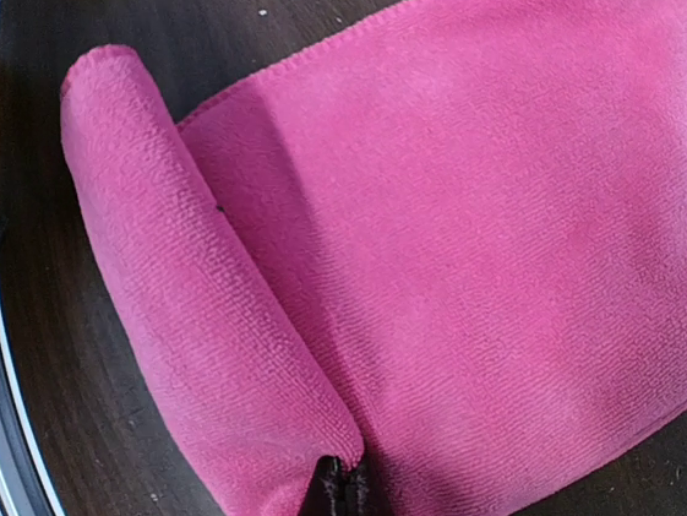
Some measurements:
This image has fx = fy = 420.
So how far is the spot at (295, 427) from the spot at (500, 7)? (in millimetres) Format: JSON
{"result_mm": 131}

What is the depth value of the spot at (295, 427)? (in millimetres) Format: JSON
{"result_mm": 91}

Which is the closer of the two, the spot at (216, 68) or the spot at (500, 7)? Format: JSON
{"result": "spot at (500, 7)"}

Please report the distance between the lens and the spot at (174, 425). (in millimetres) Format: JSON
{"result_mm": 99}

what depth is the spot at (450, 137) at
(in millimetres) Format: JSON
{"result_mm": 106}

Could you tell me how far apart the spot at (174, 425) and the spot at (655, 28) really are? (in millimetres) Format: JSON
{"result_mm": 191}

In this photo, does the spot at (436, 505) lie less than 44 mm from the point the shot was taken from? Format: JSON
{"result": false}

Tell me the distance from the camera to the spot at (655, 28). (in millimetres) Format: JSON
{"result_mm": 95}

